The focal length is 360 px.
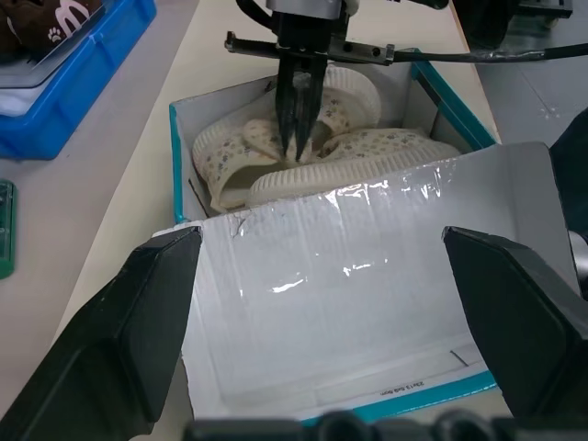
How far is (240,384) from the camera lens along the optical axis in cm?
23.1

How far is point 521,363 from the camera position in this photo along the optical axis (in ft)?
0.229

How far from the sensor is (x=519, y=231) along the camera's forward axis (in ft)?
0.767

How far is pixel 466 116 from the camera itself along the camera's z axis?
0.261 meters

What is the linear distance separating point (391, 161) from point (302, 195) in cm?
6.9

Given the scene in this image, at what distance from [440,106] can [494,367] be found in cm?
25.0

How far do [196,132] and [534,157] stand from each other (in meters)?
0.253

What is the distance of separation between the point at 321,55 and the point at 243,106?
88mm

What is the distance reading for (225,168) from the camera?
0.927 feet

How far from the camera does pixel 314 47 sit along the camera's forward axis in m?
0.234

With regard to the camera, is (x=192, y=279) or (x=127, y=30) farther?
(x=127, y=30)

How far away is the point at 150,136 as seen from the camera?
401 millimetres

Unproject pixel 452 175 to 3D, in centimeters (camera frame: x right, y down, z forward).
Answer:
(10.2, -3.0, 23.1)

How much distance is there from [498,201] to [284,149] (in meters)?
0.151

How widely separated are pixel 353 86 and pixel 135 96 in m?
0.295

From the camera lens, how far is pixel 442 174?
232 millimetres

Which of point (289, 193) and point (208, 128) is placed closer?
point (289, 193)

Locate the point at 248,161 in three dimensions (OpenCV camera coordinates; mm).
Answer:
(-34, -46, 276)

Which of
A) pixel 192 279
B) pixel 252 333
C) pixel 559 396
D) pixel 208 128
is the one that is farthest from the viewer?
pixel 208 128

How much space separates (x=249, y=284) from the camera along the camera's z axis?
0.227m

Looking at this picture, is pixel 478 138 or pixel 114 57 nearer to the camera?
pixel 478 138

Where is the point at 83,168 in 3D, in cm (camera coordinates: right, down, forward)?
(-22.3, -5.7, 38.3)

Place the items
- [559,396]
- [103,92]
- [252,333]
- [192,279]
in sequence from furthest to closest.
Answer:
[103,92]
[252,333]
[192,279]
[559,396]
